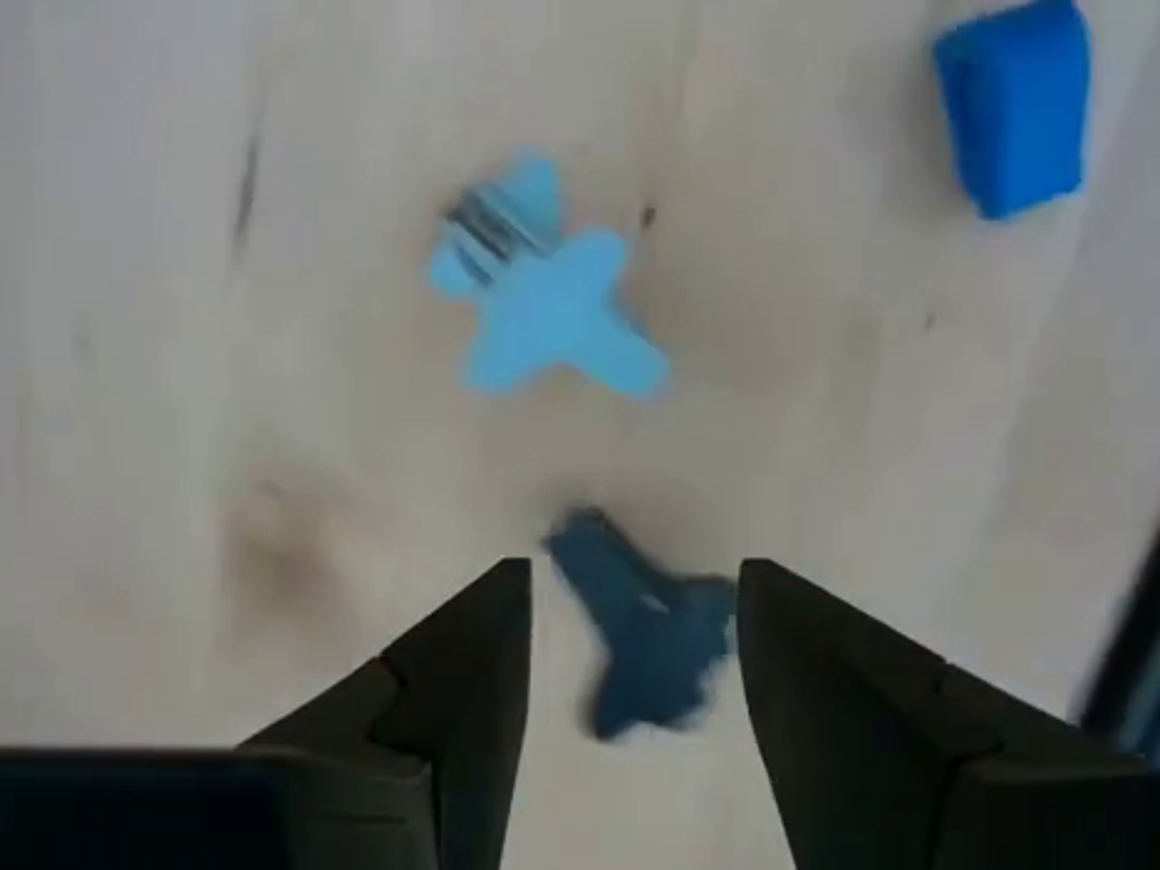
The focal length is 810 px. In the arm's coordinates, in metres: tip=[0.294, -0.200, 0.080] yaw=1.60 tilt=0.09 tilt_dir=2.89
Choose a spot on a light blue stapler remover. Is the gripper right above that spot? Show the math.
Light blue stapler remover: at (544, 311)
Spot straight below the gripper: (591, 435)
Gap right in the picture ≈ -0.012 m
Gap up in the picture ≈ 0.033 m
Picture right, in the arm's axes = (cos(yaw), sin(yaw)) = (cos(1.60), sin(1.60)) = (-0.029, 1.000)
Picture up, in the arm's axes = (-sin(yaw), cos(yaw)) = (-1.000, -0.029)
Move = gap right × picture right + gap up × picture up = -0.012 × (-0.029, 1.000) + 0.033 × (-1.000, -0.029) = (-0.033, -0.013) m
Target = tip + move = (0.294, -0.200) + (-0.033, -0.013) = (0.261, -0.213) m
Length of the move = √((-0.033)² + (-0.013)²) = 0.035 m
Lined up (within 0.02 m)? 0.035 ≥ 0.02, so no
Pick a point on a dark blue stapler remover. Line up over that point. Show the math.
Dark blue stapler remover: at (645, 660)
Spot straight below the gripper: (591, 435)
Gap right in the picture ≈ 0.010 m
Gap up in the picture ≈ -0.045 m
Picture right, in the arm's axes = (cos(yaw), sin(yaw)) = (cos(1.60), sin(1.60)) = (-0.029, 1.000)
Picture up, in the arm's axes = (-sin(yaw), cos(yaw)) = (-1.000, -0.029)
Move = gap right × picture right + gap up × picture up = 0.010 × (-0.029, 1.000) + (-0.045) × (-1.000, -0.029) = (0.045, 0.011) m
Target = tip + move = (0.294, -0.200) + (0.045, 0.011) = (0.339, -0.189) m
Length of the move = √(0.045² + 0.011²) = 0.046 m
Lined up to begin with (within 0.02 m)? 0.046 ≥ 0.02, so no
